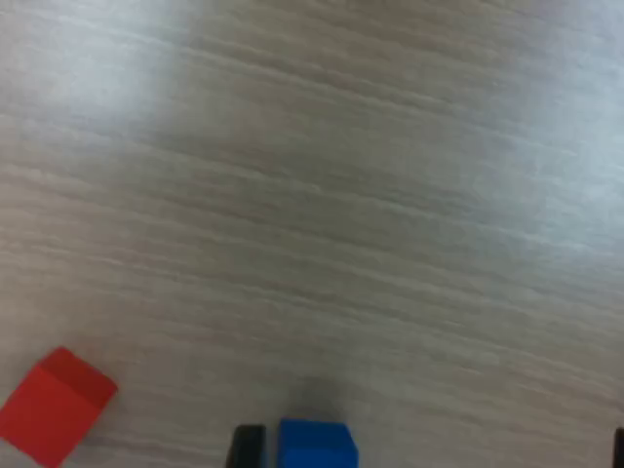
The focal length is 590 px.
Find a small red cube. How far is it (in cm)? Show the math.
Position in the image: (59, 400)
Edges: (21, 383), (87, 430)
Span in pixels = sqrt((87 - 21)**2 + (430 - 383)**2) = 81 px
True span ~ 2.5 cm
Depth = focal length * true span / span in pixels = 590 * 2.5 / 81 = 18.2 cm
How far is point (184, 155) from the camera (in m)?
0.21
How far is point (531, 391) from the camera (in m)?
0.23
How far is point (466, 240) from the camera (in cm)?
22.6
